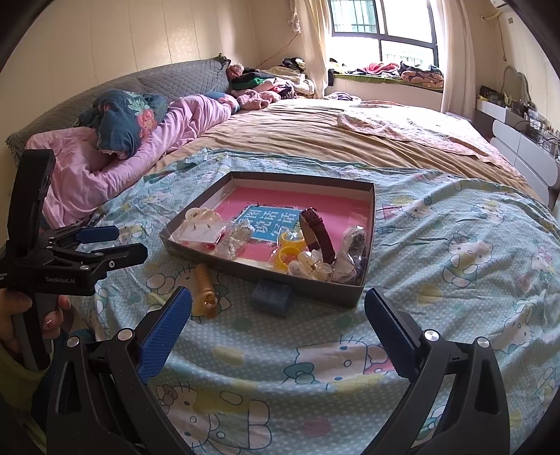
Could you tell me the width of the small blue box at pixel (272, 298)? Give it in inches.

Roughly 1.7 in.

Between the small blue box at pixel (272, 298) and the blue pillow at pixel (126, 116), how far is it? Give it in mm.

Approximately 726 mm.

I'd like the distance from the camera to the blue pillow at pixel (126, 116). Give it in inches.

It's 19.8 in away.

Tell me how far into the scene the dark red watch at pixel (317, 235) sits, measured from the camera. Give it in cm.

It's about 23.7 cm away.

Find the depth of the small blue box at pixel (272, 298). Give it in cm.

It's about 22.2 cm away.

